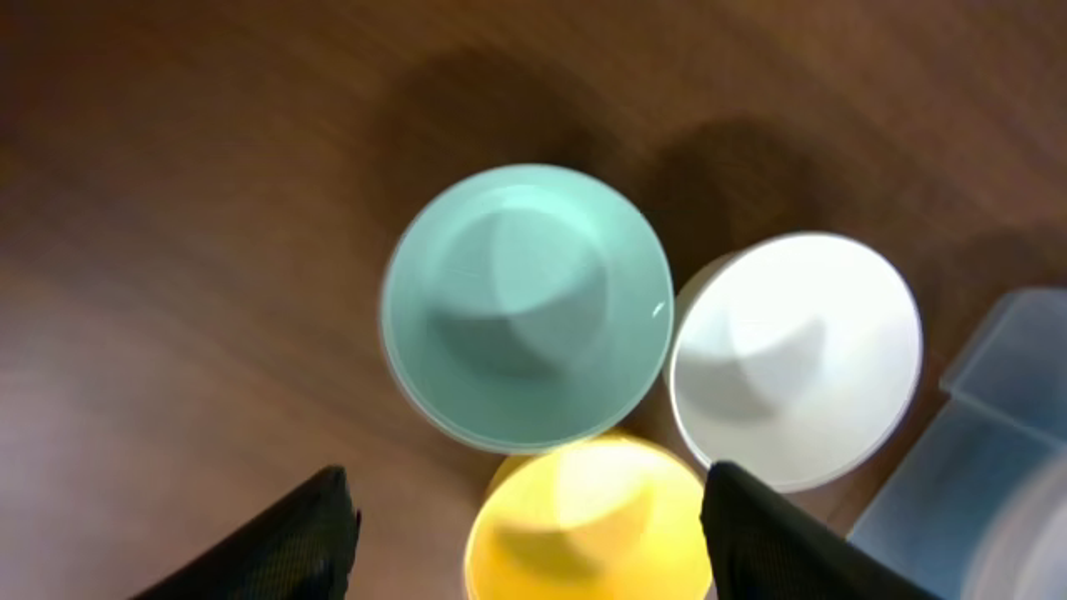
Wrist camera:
### How far into the scene is the mint cup at (x=527, y=294), counting from the camera?
Approximately 270 mm.

### Let's figure out how wide the mint cup at (x=527, y=294) is.
Approximately 122 mm.

